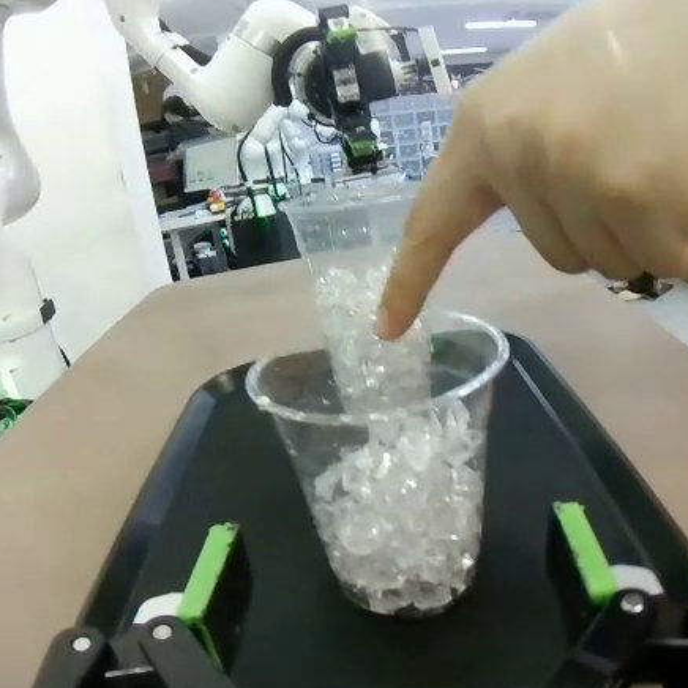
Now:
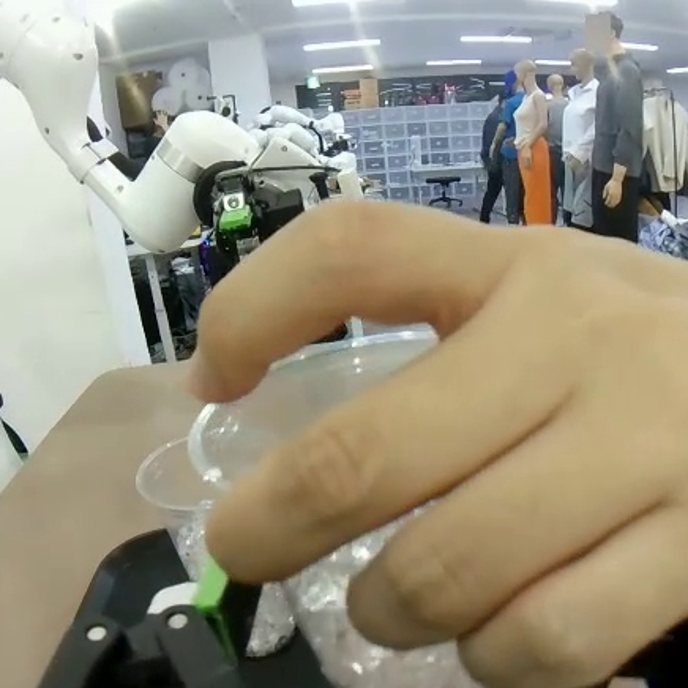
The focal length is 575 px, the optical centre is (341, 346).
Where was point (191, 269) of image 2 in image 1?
[213, 252]
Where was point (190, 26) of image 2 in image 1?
[199, 19]
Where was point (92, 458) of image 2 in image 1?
[161, 336]
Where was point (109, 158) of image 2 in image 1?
[181, 47]
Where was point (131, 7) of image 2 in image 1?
hidden
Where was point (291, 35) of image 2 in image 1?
hidden
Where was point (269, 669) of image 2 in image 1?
hidden
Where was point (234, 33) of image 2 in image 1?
hidden
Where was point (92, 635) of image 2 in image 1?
on the gripper
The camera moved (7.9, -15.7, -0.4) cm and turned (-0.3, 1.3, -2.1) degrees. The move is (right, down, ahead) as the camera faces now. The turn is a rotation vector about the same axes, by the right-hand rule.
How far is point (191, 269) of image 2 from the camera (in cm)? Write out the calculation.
Match in image 1: (213, 252)
Lens distortion: small
Corrected for the turn = (213, 252) rotated by (0.3, -1.3, 2.1) degrees = (203, 244)
Disparity in y = 244 - 269 = -25 px
Pixels from centre = 244 - 346 = -102 px
Depth = (focal length × move down - pixels from centre × move ahead) / disparity = (575 × (-15.7) - (-102) × (-0.4)) / (-25) = (-9027.5 - 40.8) / (-25) = -9068.3 / (-25) = 362.7 cm
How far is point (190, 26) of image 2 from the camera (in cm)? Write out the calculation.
Match in image 1: (199, 19)
Lens distortion: too large to triangulate
Estimated depth ≈ 452.1 cm
